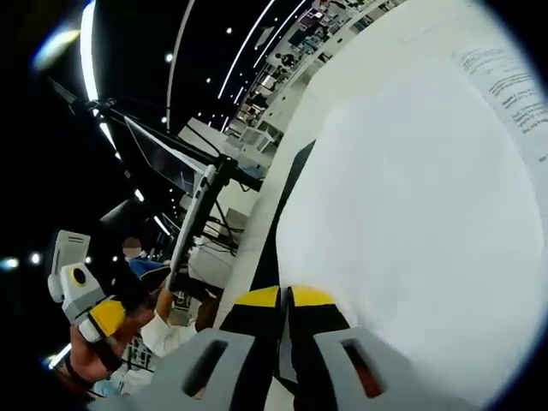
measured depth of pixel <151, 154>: 37.2 centimetres
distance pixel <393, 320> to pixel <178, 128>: 514.3 centimetres
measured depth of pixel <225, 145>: 361.7 centimetres
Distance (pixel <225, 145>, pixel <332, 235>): 395.3 centimetres
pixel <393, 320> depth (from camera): 6.3 centimetres
